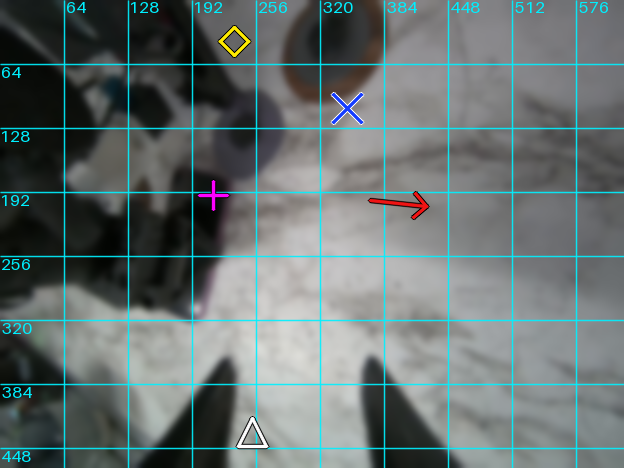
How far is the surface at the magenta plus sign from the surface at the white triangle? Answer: 21.8 centimetres
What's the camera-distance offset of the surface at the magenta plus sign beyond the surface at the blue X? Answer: 3.9 centimetres
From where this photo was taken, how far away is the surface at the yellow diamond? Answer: 27.8 centimetres
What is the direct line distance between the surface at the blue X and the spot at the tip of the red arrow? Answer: 10.3 centimetres
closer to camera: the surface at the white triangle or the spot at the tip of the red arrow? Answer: The spot at the tip of the red arrow
